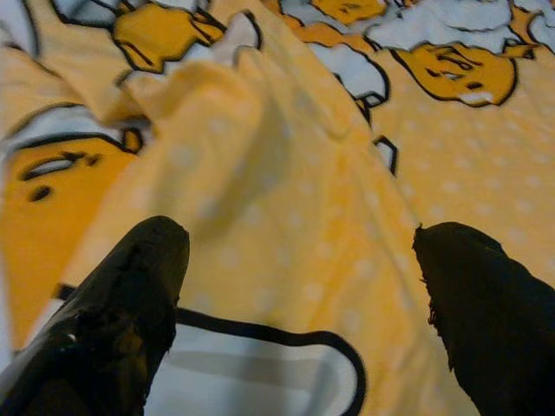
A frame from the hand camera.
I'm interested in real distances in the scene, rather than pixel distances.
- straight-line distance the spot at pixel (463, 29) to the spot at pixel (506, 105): 16.2 centimeters.
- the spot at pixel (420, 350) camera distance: 16.9 centimeters.
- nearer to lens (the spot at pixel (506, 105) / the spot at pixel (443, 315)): The spot at pixel (443, 315).
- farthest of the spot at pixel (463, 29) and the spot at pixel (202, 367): The spot at pixel (463, 29).
